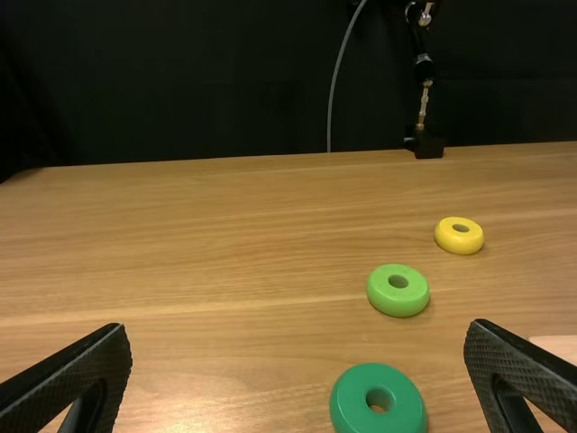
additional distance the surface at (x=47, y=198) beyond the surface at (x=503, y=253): 13.1cm
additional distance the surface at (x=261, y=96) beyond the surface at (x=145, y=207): 17.9cm
